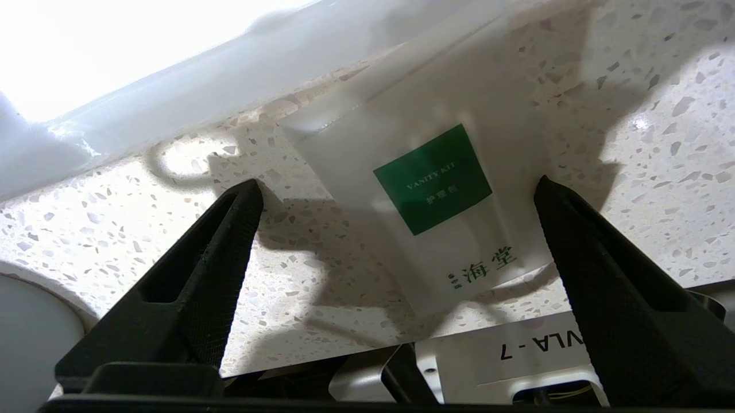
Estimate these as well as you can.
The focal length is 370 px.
distance camera to the counter at <115, 241>: 6 in
the sachet at <425, 190> depth estimate: 5 in
camera depth of the spot at <283, 85>: 4 in
farther from camera (the spot at <265, 280> vs the spot at <300, 138>): the spot at <265, 280>
the spot at <310, 316> range from camera: 7 in
measured depth of the spot at <579, 144>: 4 in
